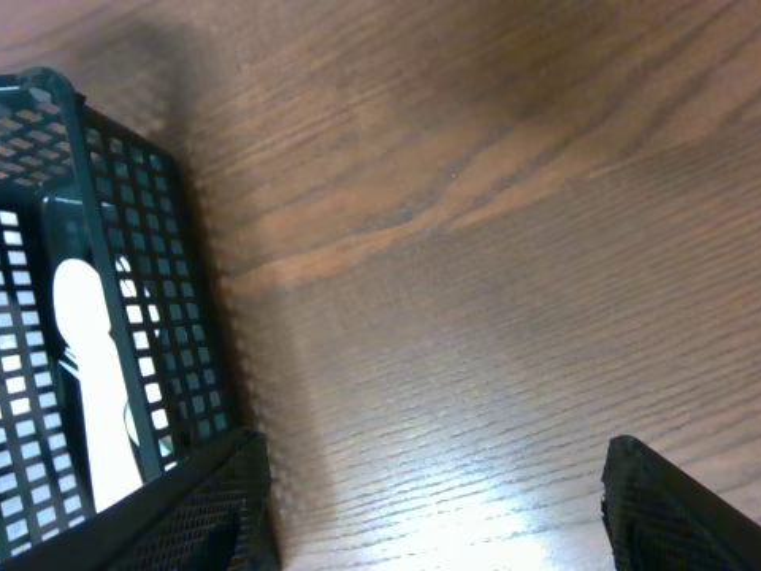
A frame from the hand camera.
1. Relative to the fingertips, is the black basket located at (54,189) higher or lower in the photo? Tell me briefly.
The black basket located at (54,189) is higher in the photo.
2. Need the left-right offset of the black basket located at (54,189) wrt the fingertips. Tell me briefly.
Should be 233 millimetres left.
